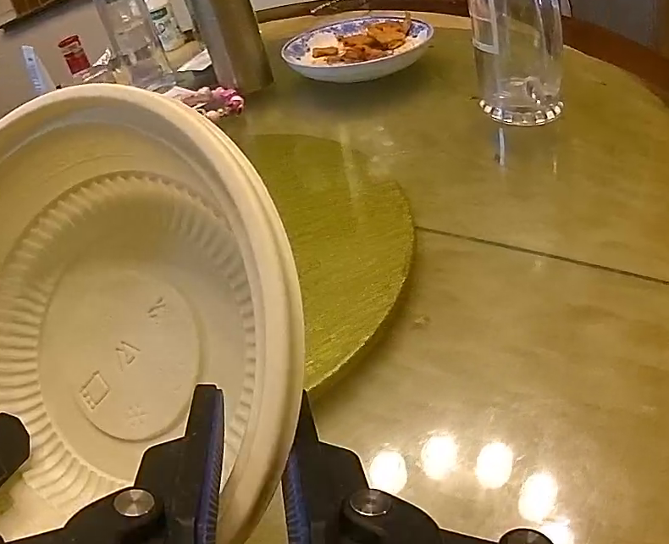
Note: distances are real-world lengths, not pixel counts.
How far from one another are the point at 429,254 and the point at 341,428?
5.69 inches

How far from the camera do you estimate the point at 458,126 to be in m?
0.479

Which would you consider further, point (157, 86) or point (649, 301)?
point (157, 86)

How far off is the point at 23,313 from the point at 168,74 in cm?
58.6

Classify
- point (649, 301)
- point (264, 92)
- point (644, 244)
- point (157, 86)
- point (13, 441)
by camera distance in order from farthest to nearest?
1. point (157, 86)
2. point (264, 92)
3. point (644, 244)
4. point (649, 301)
5. point (13, 441)

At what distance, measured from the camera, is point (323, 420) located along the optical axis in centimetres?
28.6

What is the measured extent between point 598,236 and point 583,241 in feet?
0.045

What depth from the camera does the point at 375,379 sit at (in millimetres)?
300

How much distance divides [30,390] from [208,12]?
0.492 metres

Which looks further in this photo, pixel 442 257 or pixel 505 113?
pixel 505 113

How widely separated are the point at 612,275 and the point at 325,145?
0.896 ft

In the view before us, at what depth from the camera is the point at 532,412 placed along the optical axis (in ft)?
0.872

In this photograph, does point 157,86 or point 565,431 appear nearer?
point 565,431

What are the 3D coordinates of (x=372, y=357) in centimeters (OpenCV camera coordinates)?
(2.3, 5.1, 31.2)

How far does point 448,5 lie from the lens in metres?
0.804

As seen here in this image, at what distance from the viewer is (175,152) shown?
0.446ft

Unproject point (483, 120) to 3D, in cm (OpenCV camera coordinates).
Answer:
(15.0, -14.5, 48.2)

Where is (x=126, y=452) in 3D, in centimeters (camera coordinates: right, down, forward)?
(-6.6, 6.0, 15.4)

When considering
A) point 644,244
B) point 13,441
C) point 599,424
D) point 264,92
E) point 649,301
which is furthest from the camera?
point 264,92

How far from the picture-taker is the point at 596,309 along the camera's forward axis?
30.6 cm

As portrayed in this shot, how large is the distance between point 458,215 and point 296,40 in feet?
1.180

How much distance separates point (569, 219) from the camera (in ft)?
1.204

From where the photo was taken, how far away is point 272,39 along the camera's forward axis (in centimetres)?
75.3
